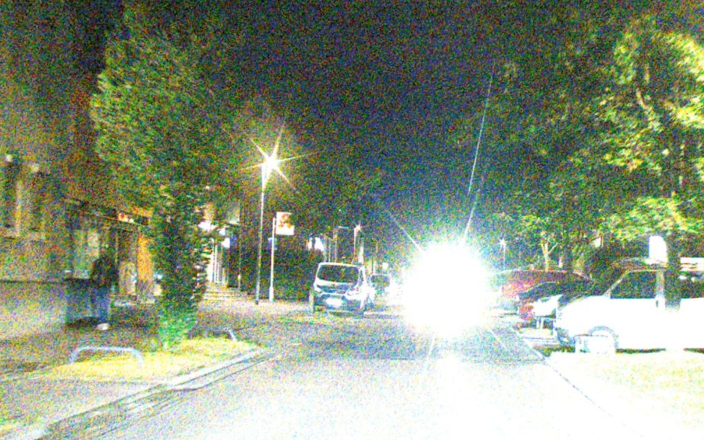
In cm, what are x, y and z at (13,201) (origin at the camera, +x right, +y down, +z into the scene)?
(-666, -33, 2490)

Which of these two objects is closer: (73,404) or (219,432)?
(219,432)

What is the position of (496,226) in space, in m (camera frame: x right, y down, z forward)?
(7.91, 0.33, 65.98)

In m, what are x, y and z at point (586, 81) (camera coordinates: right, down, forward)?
(4.89, -2.77, 25.07)

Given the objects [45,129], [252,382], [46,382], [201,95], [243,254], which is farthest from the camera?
[243,254]

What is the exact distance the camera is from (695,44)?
64.3 feet

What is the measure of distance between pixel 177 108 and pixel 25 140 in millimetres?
5993

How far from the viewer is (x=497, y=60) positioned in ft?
68.4

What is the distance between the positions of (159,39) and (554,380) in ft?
28.1

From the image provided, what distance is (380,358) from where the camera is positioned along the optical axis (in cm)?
2396

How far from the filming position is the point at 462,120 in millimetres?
23289

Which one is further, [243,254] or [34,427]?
[243,254]

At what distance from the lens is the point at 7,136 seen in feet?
79.5

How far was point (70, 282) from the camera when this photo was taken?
3282 centimetres

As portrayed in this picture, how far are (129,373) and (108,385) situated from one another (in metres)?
0.90

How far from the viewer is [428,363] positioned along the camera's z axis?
22.6 meters

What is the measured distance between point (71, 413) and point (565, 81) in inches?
450

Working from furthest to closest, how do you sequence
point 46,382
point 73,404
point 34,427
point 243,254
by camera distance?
point 243,254 → point 46,382 → point 73,404 → point 34,427

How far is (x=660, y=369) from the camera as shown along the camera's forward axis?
19418 millimetres

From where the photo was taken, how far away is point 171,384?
55.3 ft

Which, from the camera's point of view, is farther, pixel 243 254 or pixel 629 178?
pixel 243 254

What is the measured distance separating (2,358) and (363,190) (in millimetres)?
22938

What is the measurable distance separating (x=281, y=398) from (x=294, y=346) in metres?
11.8
